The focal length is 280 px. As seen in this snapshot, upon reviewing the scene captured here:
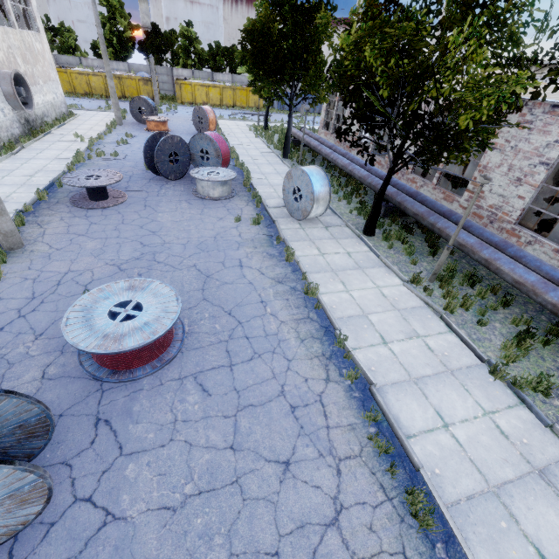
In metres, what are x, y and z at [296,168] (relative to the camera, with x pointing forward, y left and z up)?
(10.83, -0.66, 4.31)

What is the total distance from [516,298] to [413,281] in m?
3.27

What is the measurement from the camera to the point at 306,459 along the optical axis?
451cm

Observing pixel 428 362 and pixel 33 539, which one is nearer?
pixel 33 539

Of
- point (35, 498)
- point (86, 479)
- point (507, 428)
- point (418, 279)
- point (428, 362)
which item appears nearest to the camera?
point (35, 498)

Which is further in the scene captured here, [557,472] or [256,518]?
[557,472]

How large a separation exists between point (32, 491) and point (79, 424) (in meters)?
1.50

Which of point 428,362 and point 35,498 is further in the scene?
point 428,362

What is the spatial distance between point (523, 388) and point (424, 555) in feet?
12.9

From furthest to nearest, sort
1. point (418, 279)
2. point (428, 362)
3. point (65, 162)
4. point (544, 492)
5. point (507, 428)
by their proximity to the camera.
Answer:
point (65, 162) → point (418, 279) → point (428, 362) → point (507, 428) → point (544, 492)

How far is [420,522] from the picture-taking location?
156 inches

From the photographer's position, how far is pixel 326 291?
8094 mm

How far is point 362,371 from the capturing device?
588 centimetres

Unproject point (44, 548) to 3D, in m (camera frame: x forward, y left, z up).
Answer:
(3.44, 2.89, -3.31)

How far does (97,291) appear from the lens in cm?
590

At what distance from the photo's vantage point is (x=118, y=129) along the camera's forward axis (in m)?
22.0

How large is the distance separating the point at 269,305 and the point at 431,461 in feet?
14.9

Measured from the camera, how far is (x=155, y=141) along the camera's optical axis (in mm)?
13359

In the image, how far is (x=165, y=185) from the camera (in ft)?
44.2

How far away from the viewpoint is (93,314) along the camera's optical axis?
538 cm

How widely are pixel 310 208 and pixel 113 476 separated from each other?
31.2ft

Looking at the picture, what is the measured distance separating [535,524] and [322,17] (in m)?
11.6

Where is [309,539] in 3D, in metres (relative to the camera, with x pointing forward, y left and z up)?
(3.75, -0.40, -3.48)
